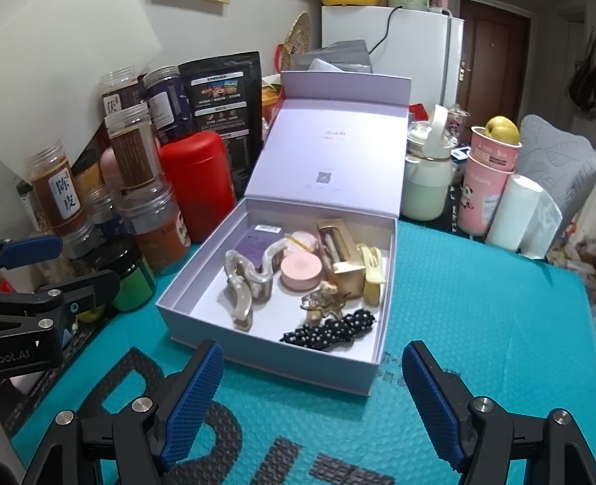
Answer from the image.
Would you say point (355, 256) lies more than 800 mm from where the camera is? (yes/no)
no
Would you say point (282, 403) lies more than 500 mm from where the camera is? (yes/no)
no
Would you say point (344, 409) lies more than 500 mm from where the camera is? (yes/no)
no
